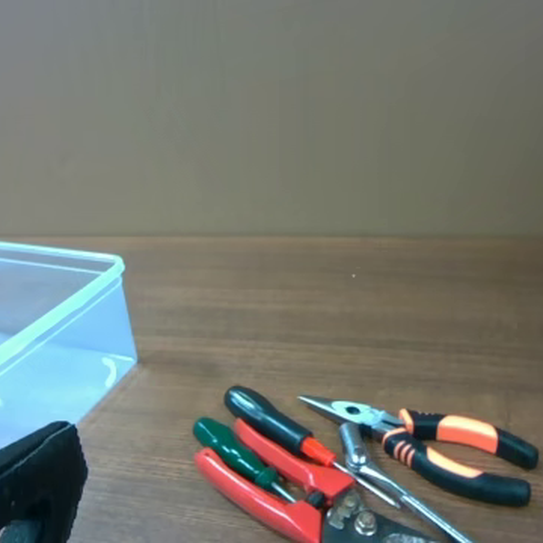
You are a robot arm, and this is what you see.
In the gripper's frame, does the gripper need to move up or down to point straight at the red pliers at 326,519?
down

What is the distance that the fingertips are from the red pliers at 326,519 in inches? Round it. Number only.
8

